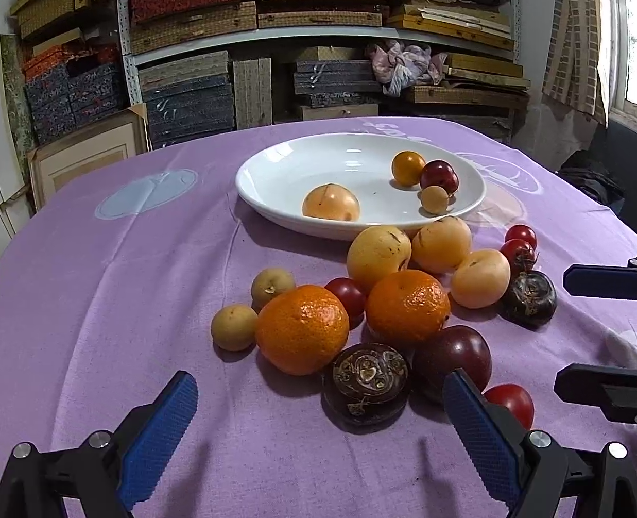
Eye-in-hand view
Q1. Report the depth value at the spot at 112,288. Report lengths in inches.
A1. 9.1 inches.

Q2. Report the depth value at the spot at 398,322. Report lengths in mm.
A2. Approximately 153 millimeters.

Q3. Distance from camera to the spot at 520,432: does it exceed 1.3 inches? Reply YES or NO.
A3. YES

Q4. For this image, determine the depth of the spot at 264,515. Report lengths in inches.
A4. Roughly 4.0 inches.

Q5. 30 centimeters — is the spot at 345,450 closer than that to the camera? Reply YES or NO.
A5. YES

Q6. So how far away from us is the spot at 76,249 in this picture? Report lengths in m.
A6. That's 0.293 meters.

